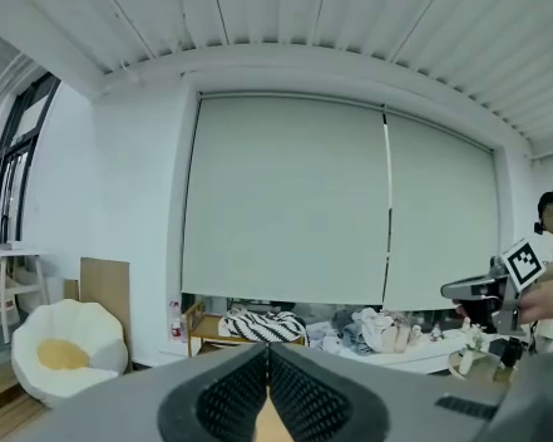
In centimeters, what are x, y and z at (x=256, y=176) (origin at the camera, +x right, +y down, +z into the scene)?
(-15.9, -36.1, 152.5)

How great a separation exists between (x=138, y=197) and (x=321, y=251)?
150.5 centimetres

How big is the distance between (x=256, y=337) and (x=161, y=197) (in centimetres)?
117.6

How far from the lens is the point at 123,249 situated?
123.8 cm

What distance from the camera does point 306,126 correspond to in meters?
1.588

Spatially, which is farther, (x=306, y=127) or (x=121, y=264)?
(x=306, y=127)

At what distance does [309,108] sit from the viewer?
1.612 meters

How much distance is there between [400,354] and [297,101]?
7.770 ft

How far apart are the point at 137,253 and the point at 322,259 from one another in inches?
57.41

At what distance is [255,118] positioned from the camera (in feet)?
5.215

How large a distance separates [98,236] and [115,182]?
48.6 cm

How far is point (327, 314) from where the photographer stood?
1562mm

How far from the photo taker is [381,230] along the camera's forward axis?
1.496 m

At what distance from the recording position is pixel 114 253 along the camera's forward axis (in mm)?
1232

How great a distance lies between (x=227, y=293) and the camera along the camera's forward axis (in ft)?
4.619

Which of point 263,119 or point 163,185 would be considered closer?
point 163,185

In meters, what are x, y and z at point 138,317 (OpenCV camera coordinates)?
(-1.107, 0.733, 1.171)

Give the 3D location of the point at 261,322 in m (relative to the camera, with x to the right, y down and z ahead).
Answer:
(-0.087, 0.593, 1.009)

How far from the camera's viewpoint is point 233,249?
4.761 feet

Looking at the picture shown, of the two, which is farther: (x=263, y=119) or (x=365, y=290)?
(x=263, y=119)

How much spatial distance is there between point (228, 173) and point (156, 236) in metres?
0.752
